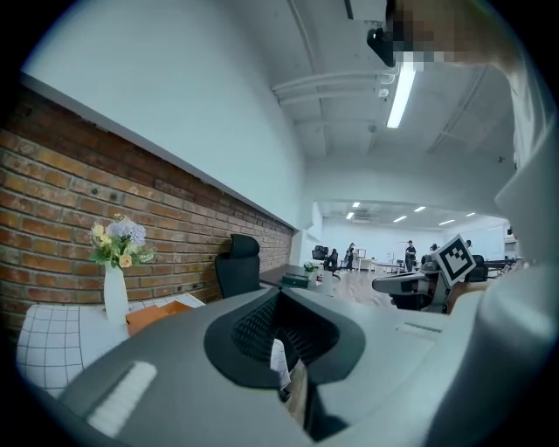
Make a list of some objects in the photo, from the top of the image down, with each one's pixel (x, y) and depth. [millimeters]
- black office chair: [318, 254]; 4455 mm
- black office chair: [330, 263]; 4298 mm
- black office chair: [237, 271]; 881 mm
- dark green box: [300, 281]; 1143 mm

